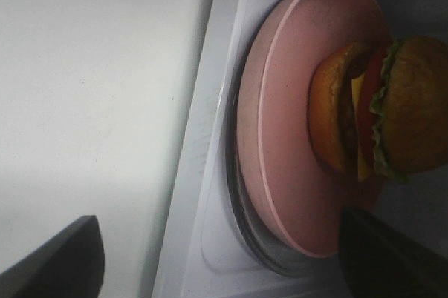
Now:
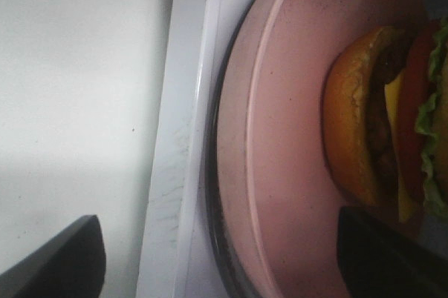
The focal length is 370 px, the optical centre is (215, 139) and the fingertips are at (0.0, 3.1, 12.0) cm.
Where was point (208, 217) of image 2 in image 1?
[226, 156]
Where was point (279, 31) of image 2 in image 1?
[284, 38]
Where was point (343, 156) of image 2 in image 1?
[321, 129]
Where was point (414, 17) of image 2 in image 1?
[380, 36]
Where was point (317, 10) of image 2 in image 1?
[311, 25]
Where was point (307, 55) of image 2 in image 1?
[301, 56]
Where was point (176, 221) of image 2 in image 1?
[204, 158]
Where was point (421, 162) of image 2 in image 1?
[372, 132]
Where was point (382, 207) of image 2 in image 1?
[348, 173]
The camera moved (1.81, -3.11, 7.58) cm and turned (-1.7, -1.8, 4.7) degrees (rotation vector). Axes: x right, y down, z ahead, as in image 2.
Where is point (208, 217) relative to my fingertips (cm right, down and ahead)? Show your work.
Same point in image 1: (226, 156)
Lens distortion: small
With the camera's turn undone = (226, 156) rotated by (1.7, 1.8, -4.7) degrees = (239, 144)
Parallax in y = 144 - 217 = -73 px
Pixels from centre = 144 - 139 = 5 px
Depth = (focal length × move down - pixels from centre × move ahead) / parallax = (370 × (-3.11) - 5 × 7.58) / (-73) = (-1150.7 - 37.9) / (-73) = -1188.6 / (-73) = 16.3 cm
Right of the camera = (x - centre x) × depth / focal length = (208 - 215) × 16.3 / 370 = -0.3 cm
Down from the camera = (y - centre y) × depth / focal length = (217 - 139) × 16.3 / 370 = 3.4 cm
From the fingertips = (right, down, depth) - fingertips = (-0.3, 3.4, 16.3) - (0.0, 3.1, 12.0) = (-0.3, 0.3, 4.3) cm
Between the fingers? no
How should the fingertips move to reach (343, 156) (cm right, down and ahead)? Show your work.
Same point in image 1: (321, 129)
Lens distortion: small
With the camera's turn undone = (321, 129) rotated by (1.7, 1.8, -4.7) degrees = (332, 109)
Parallax in y = 109 - 156 = -47 px
Pixels from centre = 109 - 139 = -30 px
Depth = (focal length × move down - pixels from centre × move ahead) / parallax = (370 × (-3.11) - (-30) × 7.58) / (-47) = (-1150.7 - (-227.4)) / (-47) = -923.3 / (-47) = 19.6 cm
Right of the camera = (x - centre x) × depth / focal length = (343 - 215) × 19.6 / 370 = 6.8 cm
Down from the camera = (y - centre y) × depth / focal length = (156 - 139) × 19.6 / 370 = 0.9 cm
From the fingertips = (right, down, depth) - fingertips = (6.8, 0.9, 19.6) - (0.0, 3.1, 12.0) = (6.8, -2.2, 7.6) cm
Between the fingers? no
